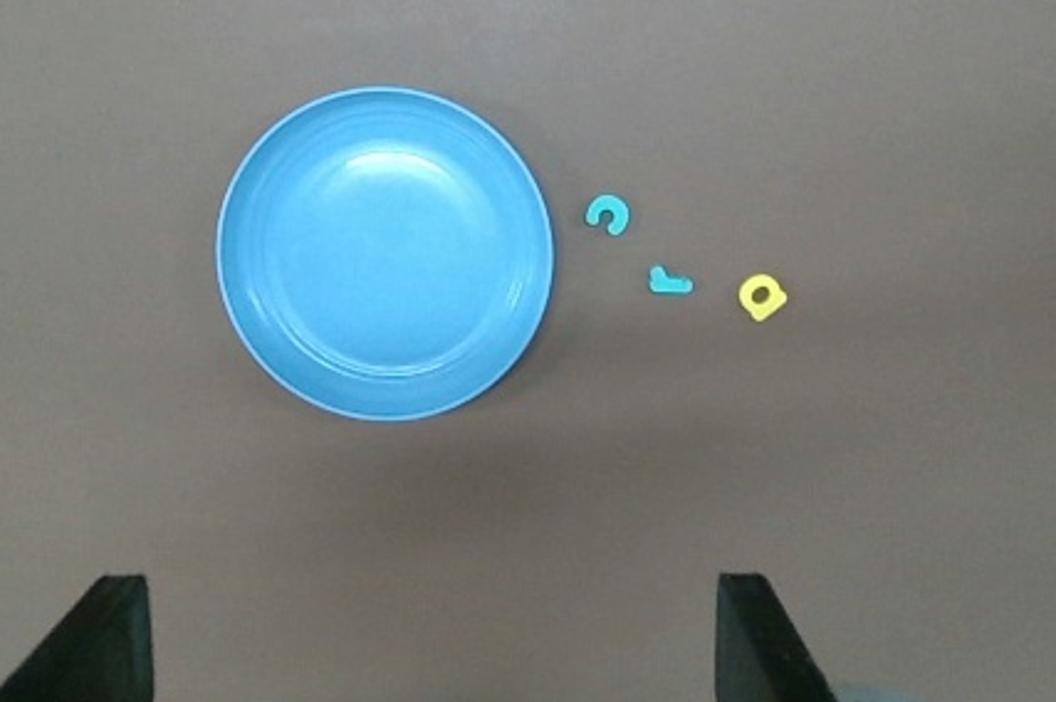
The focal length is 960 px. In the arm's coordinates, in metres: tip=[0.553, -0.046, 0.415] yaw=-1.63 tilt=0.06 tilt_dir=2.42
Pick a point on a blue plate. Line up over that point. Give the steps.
Blue plate: pixel (387, 248)
Where the gripper would land: (507, 240)
Gap right in the picture: about -0.073 m
Gap up in the picture: about -0.003 m
Picture right, in the arm's axes = (cos(yaw), sin(yaw)) = (cos(-1.63), sin(-1.63)) = (-0.059, -0.998)
Picture up, in the arm's axes = (-sin(yaw), cos(yaw)) = (0.998, -0.059)
Move = gap right * picture right + gap up * picture up = -0.073 * (-0.059, -0.998) + (-0.003) * (0.998, -0.059) = (0.001, 0.073) m
Target = tip + move = (0.553, -0.046) + (0.001, 0.073) = (0.554, 0.027) m
Length of the move = sqrt(0.001^2 + 0.073^2) = 0.073 m
Lined up before moving (within 0.02 m)? 0.073 >= 0.02, so no
